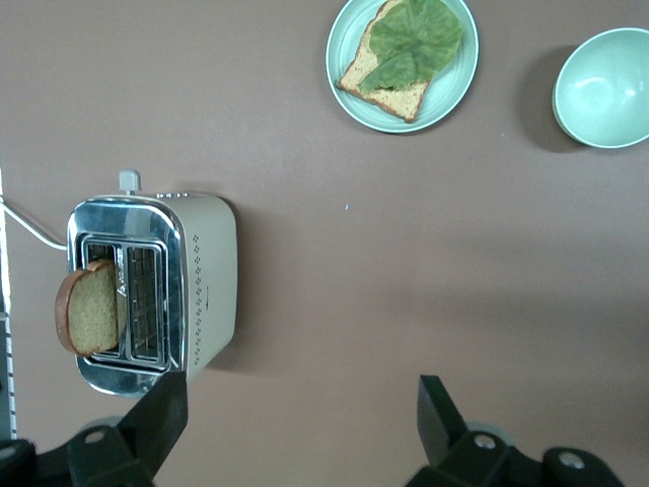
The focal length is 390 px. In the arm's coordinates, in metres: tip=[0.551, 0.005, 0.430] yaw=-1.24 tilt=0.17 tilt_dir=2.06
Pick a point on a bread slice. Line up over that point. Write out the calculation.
Bread slice: pixel (86, 298)
Spot straight below the gripper: (368, 256)
Gap right in the image ≈ -0.304 m
Gap up in the image ≈ -0.021 m
Image right, in the arm's axes = (cos(yaw), sin(yaw)) = (cos(-1.24), sin(-1.24)) = (0.325, -0.946)
Image up, in the arm's axes = (-sin(yaw), cos(yaw)) = (0.946, 0.325)
Move = gap right × image right + gap up × image up = -0.304 × (0.325, -0.946) + (-0.021) × (0.946, 0.325) = (-0.119, 0.281) m
Goal = tip + move = (0.551, 0.005) + (-0.119, 0.281) = (0.432, 0.286) m
Length of the move = √((-0.119)² + 0.281²) = 0.305 m
Lined up to begin with (within 0.02 m)? 0.305 ≥ 0.02, so no
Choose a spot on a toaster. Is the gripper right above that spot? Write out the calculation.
Toaster: pixel (169, 242)
Spot straight below the gripper: (368, 256)
Gap right in the image ≈ -0.211 m
Gap up in the image ≈ 0.040 m
Image right, in the arm's axes = (cos(yaw), sin(yaw)) = (cos(-1.24), sin(-1.24)) = (0.325, -0.946)
Image up, in the arm's axes = (-sin(yaw), cos(yaw)) = (0.946, 0.325)
Move = gap right × image right + gap up × image up = -0.211 × (0.325, -0.946) + 0.040 × (0.946, 0.325) = (-0.031, 0.213) m
Goal = tip + move = (0.551, 0.005) + (-0.031, 0.213) = (0.520, 0.218) m
Length of the move = √((-0.031)² + 0.213²) = 0.215 m
Lined up (within 0.02 m)? 0.215 ≥ 0.02, so no
